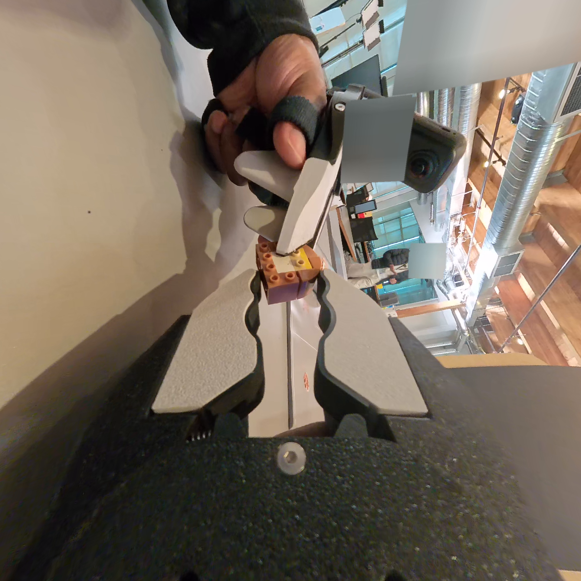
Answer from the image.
A string stretched from the spot at column 124, row 501 to the spot at column 223, row 7 would measure 10.1 in.
A string stretched from the spot at column 331, row 335 to the spot at column 38, row 2 would measure 7.5 in.
A string stretched from the spot at column 531, row 113 to the spot at column 123, row 124 would measure 142.2 in.
Of the spot at column 124, row 501 and the spot at column 193, row 124, the more remote from the camera is the spot at column 193, row 124.
The estimated depth of the spot at column 331, row 335 from the camera is 3.4 in.
The distance from the camera to the spot at column 223, row 7 exceeds that to the spot at column 123, row 124 by 1.2 in.
The spot at column 38, row 2 has a depth from the camera of 4.2 in.
